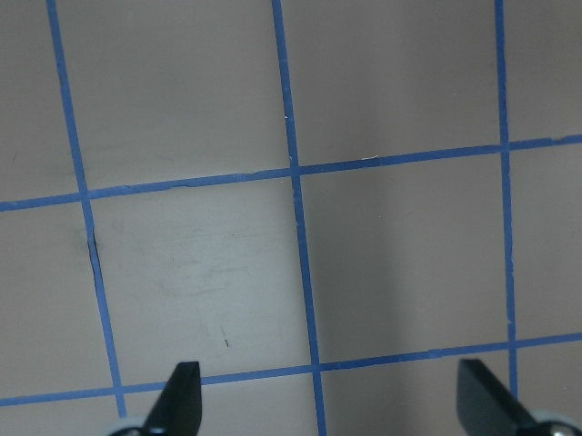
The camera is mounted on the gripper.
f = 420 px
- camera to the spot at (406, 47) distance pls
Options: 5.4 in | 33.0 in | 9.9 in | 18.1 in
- 18.1 in
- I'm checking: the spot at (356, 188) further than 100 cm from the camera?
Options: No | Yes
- No
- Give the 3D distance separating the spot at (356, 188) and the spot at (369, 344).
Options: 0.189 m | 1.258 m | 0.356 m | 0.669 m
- 0.189 m
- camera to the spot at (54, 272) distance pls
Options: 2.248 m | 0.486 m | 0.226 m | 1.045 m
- 0.486 m
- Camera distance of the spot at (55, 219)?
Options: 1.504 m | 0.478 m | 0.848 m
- 0.478 m
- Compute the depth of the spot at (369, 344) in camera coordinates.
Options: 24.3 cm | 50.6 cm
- 50.6 cm
